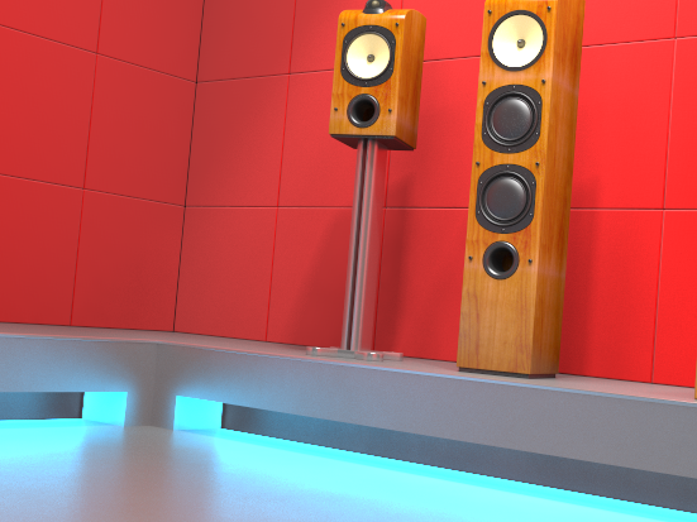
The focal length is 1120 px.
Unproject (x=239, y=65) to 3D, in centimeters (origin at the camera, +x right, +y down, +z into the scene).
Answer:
(-42, -76, 435)

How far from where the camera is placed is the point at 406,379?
2.75 m

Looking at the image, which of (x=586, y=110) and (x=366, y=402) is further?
(x=586, y=110)

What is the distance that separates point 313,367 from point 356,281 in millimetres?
389

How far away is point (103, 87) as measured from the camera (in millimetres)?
4132

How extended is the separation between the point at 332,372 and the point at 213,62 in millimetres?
1940

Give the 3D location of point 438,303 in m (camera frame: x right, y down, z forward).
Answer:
(0.29, 0.14, 3.67)

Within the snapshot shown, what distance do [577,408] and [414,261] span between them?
135 centimetres

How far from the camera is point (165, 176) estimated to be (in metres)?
4.38

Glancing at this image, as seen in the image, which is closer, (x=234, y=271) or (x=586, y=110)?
(x=586, y=110)

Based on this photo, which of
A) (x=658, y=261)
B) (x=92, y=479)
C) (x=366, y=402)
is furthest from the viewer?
(x=658, y=261)

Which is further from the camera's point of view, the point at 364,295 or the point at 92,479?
the point at 364,295

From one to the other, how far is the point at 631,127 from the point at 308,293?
1.32 m

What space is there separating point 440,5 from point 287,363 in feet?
4.76

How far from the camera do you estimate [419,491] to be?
2.47m

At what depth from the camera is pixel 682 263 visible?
3.16 m

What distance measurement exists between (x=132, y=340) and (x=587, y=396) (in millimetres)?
1399

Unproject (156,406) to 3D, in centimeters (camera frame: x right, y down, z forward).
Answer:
(-57, 43, 331)

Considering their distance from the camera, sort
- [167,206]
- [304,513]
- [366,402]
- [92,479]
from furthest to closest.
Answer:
[167,206] → [366,402] → [92,479] → [304,513]

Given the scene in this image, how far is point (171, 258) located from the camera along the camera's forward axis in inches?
174

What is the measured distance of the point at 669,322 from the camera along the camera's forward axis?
10.4 ft

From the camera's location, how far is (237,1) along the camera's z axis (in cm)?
439

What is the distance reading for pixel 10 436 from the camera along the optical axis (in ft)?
9.25
